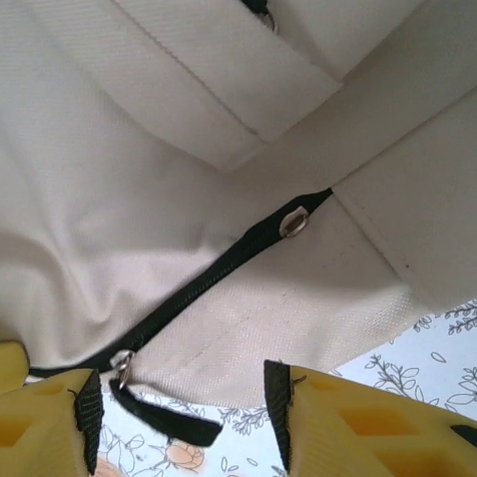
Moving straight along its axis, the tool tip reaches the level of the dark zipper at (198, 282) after five centimetres.
